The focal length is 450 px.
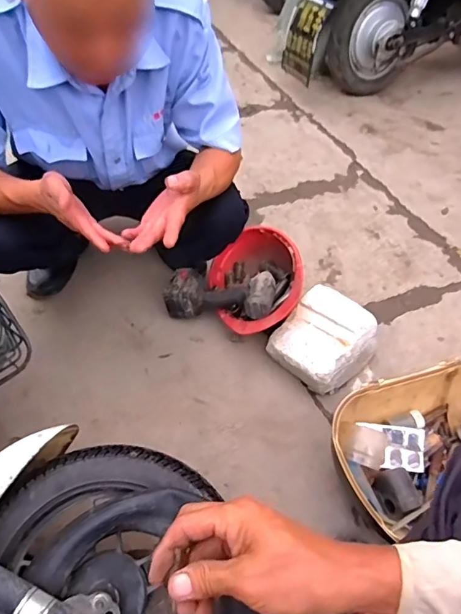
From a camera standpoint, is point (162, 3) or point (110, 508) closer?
point (110, 508)

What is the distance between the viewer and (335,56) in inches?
65.94

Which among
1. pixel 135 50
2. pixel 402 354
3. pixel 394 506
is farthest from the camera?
pixel 402 354

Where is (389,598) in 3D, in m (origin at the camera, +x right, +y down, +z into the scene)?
(0.104, 0.193, 0.290)

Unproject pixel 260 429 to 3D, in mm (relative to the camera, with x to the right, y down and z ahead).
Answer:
(59, 247, 891)

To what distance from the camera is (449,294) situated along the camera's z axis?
1216 millimetres

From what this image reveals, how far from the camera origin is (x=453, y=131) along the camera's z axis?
5.567ft

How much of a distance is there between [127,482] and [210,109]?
61.5cm

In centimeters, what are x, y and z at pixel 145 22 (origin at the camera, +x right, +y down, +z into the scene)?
(-10.7, -35.1, 58.8)

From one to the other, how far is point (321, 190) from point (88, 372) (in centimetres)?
92.9

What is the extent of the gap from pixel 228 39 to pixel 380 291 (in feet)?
4.906

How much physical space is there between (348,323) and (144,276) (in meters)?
0.501

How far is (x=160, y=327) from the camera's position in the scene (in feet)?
3.423

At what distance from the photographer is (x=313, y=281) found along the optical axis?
1.224 metres

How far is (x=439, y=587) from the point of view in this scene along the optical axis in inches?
11.62

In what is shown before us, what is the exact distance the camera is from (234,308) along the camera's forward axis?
104.5cm

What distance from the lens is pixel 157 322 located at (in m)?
1.048

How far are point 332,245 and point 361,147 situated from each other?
0.510 metres

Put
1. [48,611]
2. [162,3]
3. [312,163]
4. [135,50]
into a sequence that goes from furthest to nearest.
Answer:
[312,163] → [162,3] → [135,50] → [48,611]

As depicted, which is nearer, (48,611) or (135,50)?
(48,611)

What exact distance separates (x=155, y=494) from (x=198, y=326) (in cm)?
55.1

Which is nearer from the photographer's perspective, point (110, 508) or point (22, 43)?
point (110, 508)

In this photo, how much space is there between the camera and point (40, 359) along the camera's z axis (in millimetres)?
949
